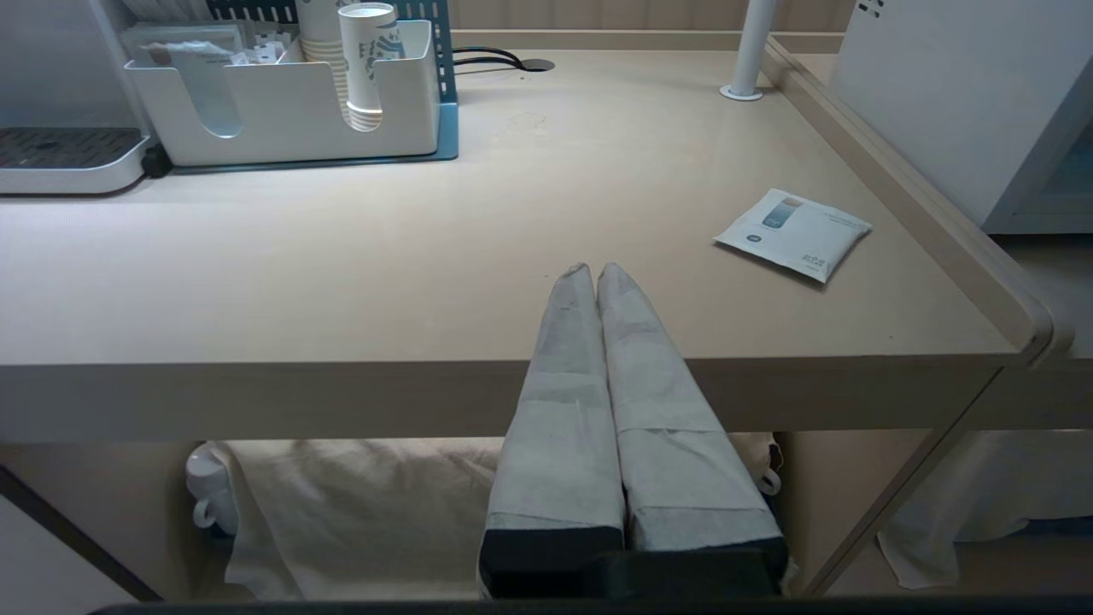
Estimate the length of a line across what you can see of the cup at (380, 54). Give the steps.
Physical span ≈ 5.6 cm
Edge pixels: (346, 59), (404, 52)
Apparent span = √((404 − 346)² + (59 − 52)²) = 58 px
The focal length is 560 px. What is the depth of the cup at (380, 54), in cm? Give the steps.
Depth = focal length × physical span / apparent span = 560 × 5.6 / 58 = 54.1 cm
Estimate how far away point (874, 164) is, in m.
0.556
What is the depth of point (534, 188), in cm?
55.3
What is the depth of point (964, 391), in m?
0.429
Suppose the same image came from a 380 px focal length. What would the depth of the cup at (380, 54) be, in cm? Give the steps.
Depth = focal length × physical span / apparent span = 380 × 5.6 / 58 = 36.7 cm
